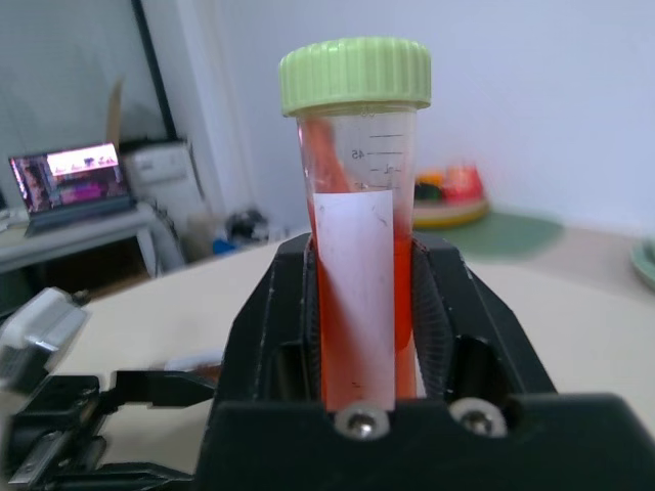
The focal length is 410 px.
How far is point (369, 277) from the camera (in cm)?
8.5
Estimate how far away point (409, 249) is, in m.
0.09
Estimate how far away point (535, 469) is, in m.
0.05
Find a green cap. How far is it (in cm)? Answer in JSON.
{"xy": [355, 69], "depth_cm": 7.0}
